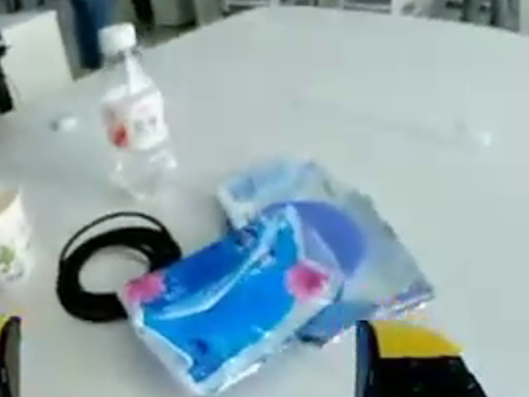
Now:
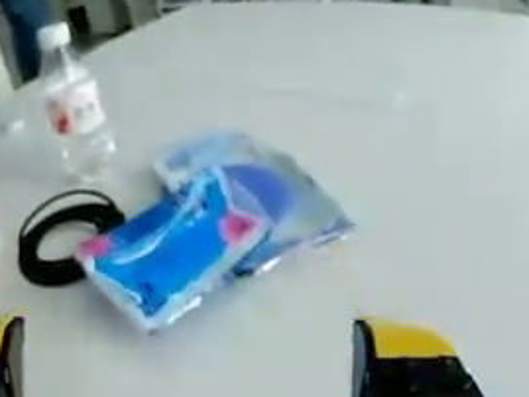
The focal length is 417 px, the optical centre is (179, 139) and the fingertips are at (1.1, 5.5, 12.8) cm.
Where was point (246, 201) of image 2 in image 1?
[318, 250]
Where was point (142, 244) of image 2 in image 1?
[201, 298]
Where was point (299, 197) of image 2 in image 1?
[375, 248]
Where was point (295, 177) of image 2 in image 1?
[372, 224]
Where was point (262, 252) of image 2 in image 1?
[332, 317]
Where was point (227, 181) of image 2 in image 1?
[300, 228]
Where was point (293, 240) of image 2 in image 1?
[368, 304]
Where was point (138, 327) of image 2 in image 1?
[187, 392]
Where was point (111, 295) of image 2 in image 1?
[159, 354]
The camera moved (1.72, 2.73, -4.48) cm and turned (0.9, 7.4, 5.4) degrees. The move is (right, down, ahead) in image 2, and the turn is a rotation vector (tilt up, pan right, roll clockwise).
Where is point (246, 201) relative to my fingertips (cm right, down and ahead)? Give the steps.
In image 1: (318, 250)
Lens distortion: too large to triangulate
Depth ~ 32.5 cm
Right of the camera = (x - centre x) * depth / focal length = (246 - 179) * 32.5 / 417 = 5.2 cm
Down from the camera = (y - centre y) * depth / focal length = (201 - 139) * 32.5 / 417 = 4.8 cm
From the fingertips = (right, down, depth) - fingertips = (5.2, 4.8, 32.5) - (1.1, 5.5, 12.8) = (4.1, -0.7, 19.7) cm
Between the fingers? no
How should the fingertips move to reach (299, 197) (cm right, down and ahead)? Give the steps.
In image 1: (375, 248)
Lens distortion: too large to triangulate
Depth ~ 35.5 cm
Right of the camera ~ 10.6 cm
Down from the camera ~ 5.1 cm
From the fingertips = (right, down, depth) - fingertips = (10.6, 5.1, 35.5) - (1.1, 5.5, 12.8) = (9.5, -0.4, 22.7) cm
Between the fingers? no
